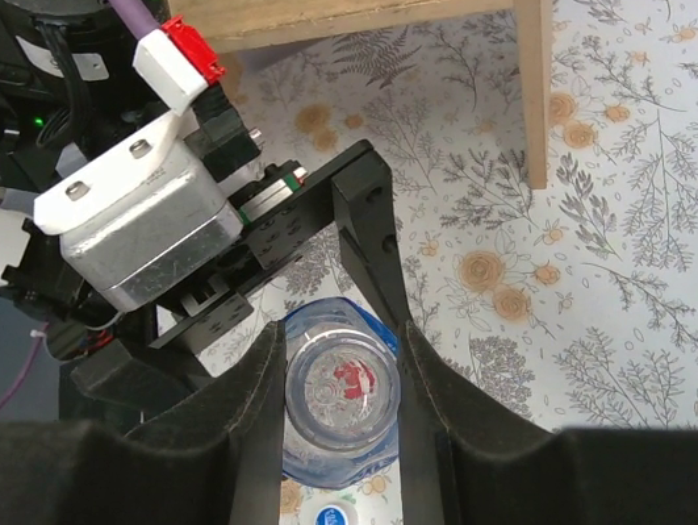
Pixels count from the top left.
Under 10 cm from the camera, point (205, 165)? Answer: No
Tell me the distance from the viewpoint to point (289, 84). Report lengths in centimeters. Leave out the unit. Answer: 64.4
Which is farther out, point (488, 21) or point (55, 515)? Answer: point (488, 21)
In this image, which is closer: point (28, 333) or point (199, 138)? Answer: point (199, 138)
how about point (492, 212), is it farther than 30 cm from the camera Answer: Yes
